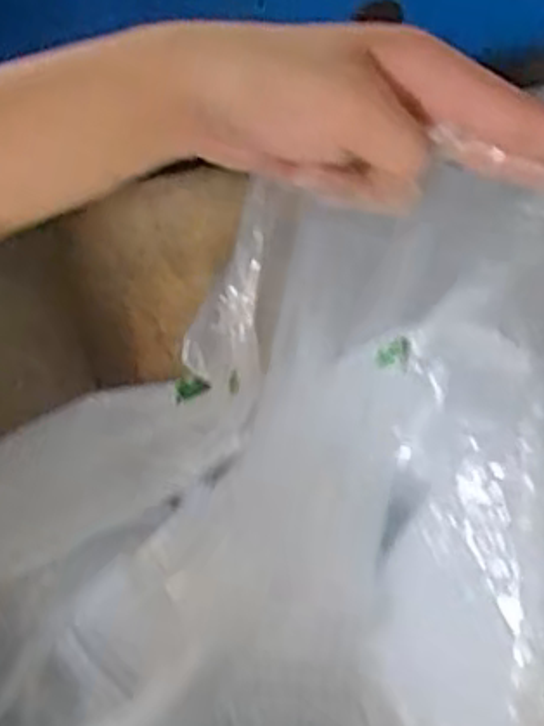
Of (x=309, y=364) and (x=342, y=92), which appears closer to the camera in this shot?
(x=342, y=92)

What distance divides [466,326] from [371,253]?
2.27 inches

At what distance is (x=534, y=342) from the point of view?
0.44 m

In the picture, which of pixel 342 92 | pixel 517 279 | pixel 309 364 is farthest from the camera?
pixel 309 364

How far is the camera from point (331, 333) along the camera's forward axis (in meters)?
0.45

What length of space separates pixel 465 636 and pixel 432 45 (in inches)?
10.61

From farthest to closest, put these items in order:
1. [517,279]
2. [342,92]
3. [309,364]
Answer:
[309,364] → [517,279] → [342,92]

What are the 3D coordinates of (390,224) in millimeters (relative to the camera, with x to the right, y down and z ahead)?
(50, -59, 406)

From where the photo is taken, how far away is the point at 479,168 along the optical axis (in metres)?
0.38

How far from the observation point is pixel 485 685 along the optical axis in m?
0.46

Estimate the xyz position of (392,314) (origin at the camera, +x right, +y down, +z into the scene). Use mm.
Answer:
(55, -23, 444)

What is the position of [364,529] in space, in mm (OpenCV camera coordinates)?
(44, 78, 467)

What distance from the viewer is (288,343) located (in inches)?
17.73

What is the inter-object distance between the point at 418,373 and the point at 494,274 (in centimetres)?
7.1

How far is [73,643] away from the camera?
477mm

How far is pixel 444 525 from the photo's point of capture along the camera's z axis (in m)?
0.45

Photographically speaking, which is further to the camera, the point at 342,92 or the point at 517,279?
the point at 517,279

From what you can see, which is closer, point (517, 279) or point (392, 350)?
point (517, 279)

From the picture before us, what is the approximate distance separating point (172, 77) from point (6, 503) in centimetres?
16.4

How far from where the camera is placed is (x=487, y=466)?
442mm

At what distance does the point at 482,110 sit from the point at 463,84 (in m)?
0.01

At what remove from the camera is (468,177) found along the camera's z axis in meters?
0.38

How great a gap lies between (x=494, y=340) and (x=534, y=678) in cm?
15.5
